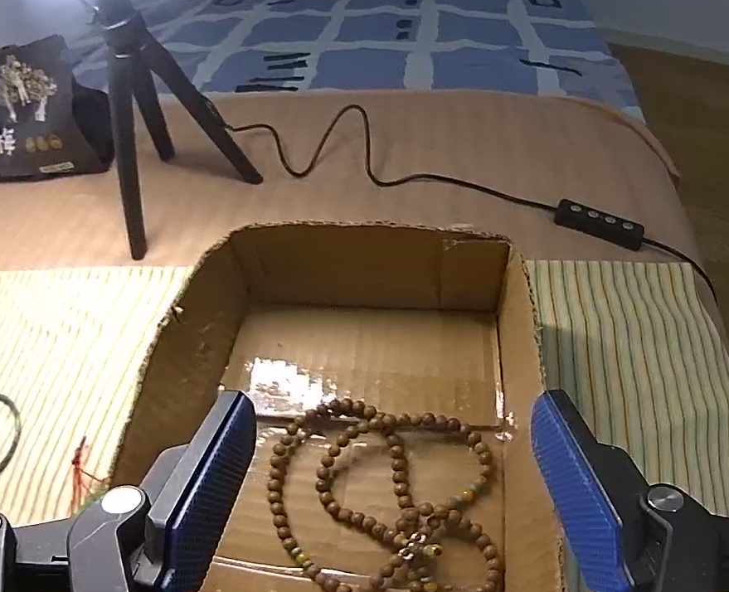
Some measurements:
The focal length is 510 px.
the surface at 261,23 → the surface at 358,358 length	65.8 centimeters
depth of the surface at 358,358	28.5 centimeters
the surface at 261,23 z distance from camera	72.0 centimeters
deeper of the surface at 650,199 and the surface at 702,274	The surface at 650,199
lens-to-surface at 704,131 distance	102.0 centimeters
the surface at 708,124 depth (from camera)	103.8 centimeters
